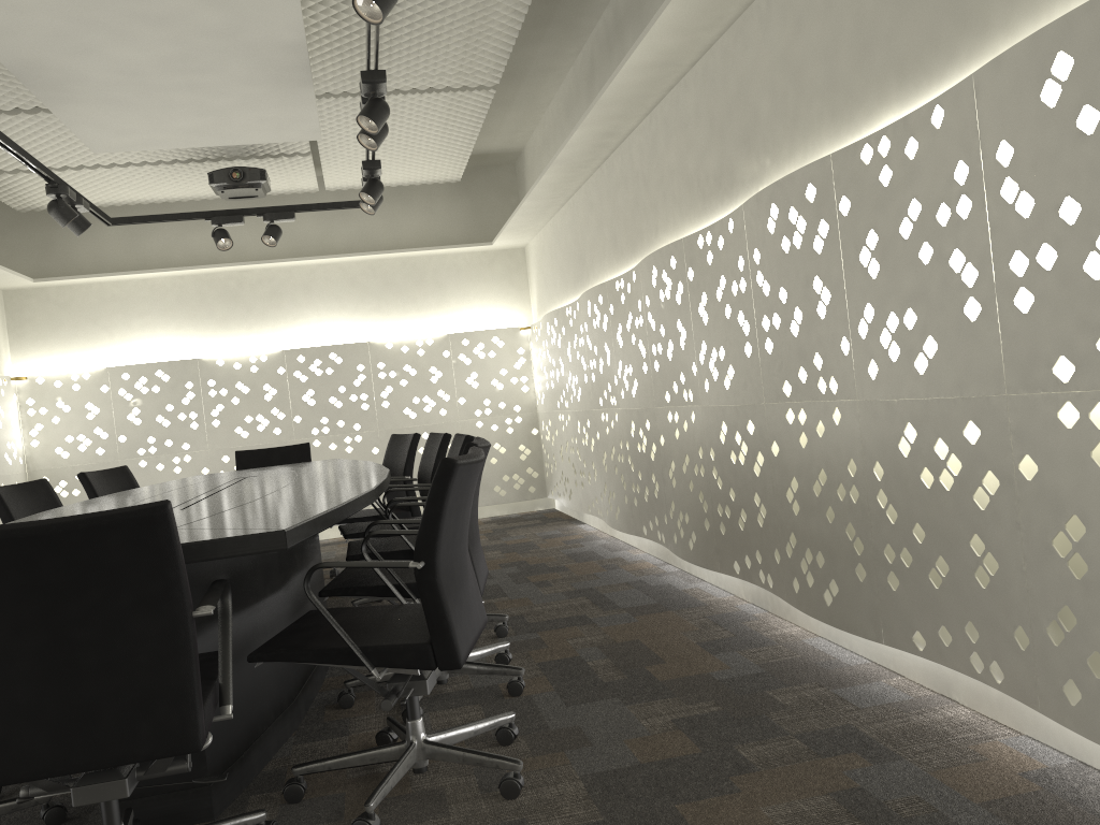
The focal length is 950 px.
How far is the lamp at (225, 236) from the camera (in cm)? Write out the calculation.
Opposite edges: (226, 215), (226, 251)
Actual size ≈ 19.8 cm
Apparent size = 251 − 215 = 36 px
Distance from the camera = focal length × actual size / apparent size = 950 × 19.8 / 36 = 522.5 cm
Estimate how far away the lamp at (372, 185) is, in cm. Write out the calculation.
Opposite edges: (375, 158), (371, 205)
Actual size ≈ 22.8 cm
Apparent size = √((375 − 371)² + (205 − 158)²) = 47 px
Distance from the camera = focal length × actual size / apparent size = 950 × 22.8 / 47 = 460.9 cm
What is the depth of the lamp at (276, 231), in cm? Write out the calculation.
Opposite edges: (274, 212), (274, 247)
Actual size ≈ 19.5 cm
Apparent size = 247 − 212 = 35 px
Distance from the camera = focal length × actual size / apparent size = 950 × 19.5 / 35 = 529.3 cm
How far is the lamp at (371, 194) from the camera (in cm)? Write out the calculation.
Opposite edges: (380, 179), (363, 211)
Actual size ≈ 18.4 cm
Apparent size = √((380 − 363)² + (211 − 179)²) = 36 px
Distance from the camera = focal length × actual size / apparent size = 950 × 18.4 / 36 = 485.6 cm
